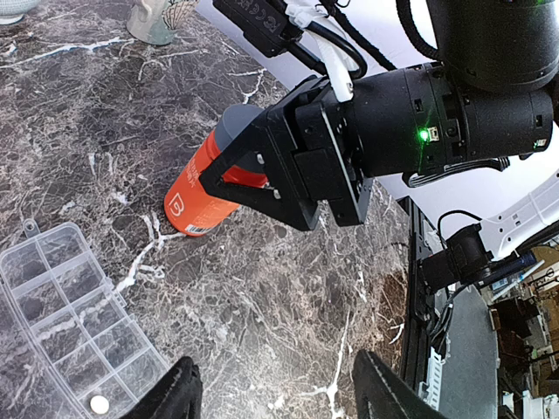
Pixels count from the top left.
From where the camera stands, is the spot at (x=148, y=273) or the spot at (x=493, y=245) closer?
the spot at (x=148, y=273)
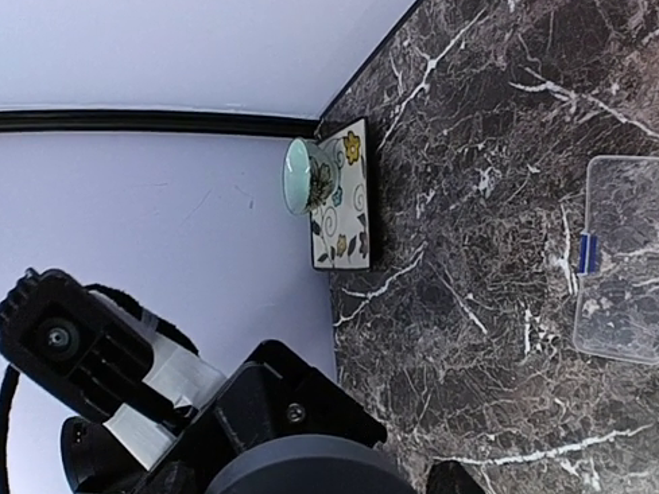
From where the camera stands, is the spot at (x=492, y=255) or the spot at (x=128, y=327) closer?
the spot at (x=128, y=327)
